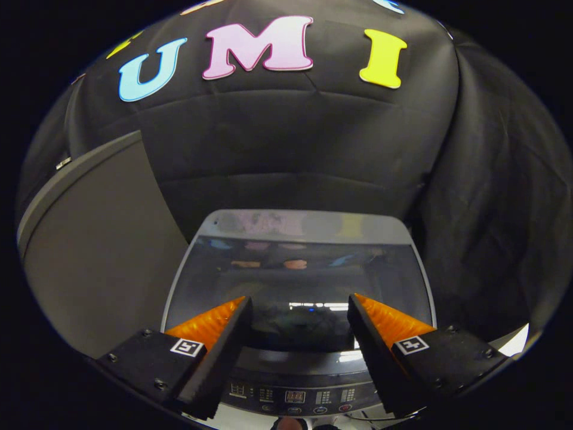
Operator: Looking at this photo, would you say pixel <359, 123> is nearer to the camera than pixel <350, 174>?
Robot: yes
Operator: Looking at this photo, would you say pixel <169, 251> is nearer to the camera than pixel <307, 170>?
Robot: yes
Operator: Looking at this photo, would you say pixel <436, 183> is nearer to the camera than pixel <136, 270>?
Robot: no
